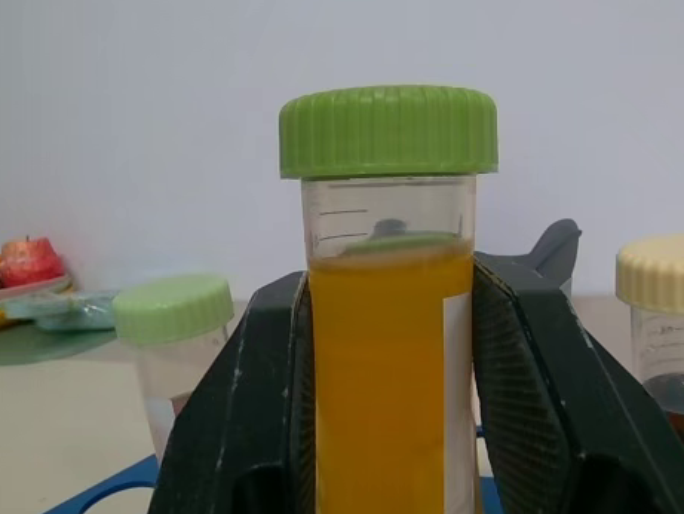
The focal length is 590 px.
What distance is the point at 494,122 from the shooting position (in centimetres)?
8.6

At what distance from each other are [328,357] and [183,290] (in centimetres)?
9.4

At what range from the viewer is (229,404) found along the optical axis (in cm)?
6.3

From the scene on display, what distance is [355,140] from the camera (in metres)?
0.078

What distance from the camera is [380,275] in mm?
83

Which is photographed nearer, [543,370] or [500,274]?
[543,370]

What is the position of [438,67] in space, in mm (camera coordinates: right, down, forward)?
(88, -174, 540)

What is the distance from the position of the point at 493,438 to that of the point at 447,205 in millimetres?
34

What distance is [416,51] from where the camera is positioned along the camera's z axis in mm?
545

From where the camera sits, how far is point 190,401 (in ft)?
0.210

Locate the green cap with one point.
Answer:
(389, 135)

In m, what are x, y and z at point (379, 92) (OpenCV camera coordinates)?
(0.005, -0.021, 0.077)

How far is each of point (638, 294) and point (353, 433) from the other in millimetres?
102

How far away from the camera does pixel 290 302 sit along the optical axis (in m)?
0.083

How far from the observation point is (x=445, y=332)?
0.085m

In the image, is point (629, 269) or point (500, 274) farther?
point (629, 269)

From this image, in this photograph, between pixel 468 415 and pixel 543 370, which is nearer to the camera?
pixel 543 370

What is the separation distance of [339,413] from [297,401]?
0.025 meters
